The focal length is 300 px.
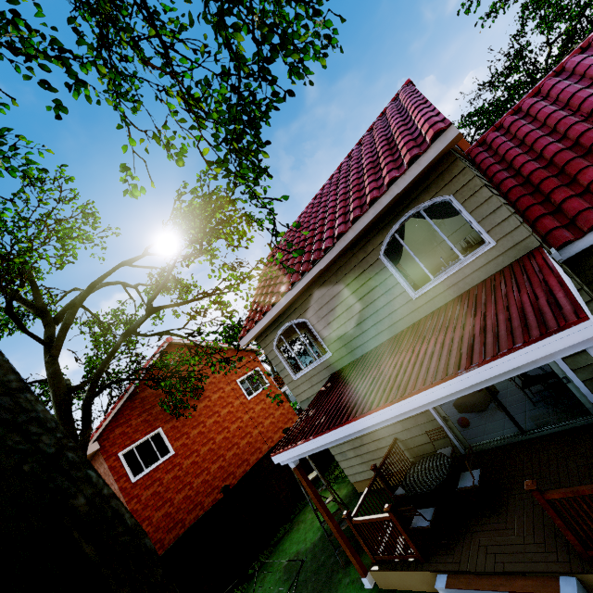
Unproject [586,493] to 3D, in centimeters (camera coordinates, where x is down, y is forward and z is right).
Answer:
(235, 354, 347)

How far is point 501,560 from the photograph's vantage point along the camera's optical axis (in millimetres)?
4398

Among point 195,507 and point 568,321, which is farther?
point 195,507

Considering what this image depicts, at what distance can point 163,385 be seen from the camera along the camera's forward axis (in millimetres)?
13086

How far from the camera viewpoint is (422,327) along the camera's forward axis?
21.1 ft

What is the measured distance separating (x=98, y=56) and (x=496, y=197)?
6569 mm

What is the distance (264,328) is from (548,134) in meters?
9.12

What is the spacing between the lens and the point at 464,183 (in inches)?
231

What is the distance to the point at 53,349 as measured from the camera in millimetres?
11328

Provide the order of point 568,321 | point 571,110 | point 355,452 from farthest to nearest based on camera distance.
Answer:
point 355,452
point 571,110
point 568,321

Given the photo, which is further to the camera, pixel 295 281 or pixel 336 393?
pixel 295 281

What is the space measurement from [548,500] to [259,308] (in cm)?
802

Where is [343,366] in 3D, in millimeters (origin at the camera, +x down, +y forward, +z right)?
(2063, 8742, 1380)

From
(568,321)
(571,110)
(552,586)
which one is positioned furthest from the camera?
(571,110)

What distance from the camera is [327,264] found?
7797mm

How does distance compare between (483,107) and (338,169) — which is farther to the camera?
(483,107)

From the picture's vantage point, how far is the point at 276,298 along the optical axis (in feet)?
29.7

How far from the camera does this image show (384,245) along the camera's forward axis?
713cm

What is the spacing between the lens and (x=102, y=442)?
13023 millimetres

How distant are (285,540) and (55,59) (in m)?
12.9

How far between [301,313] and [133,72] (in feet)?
22.0

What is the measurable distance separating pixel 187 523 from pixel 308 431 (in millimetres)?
11371

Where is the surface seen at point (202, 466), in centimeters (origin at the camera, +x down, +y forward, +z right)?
(845, 1474, -468)
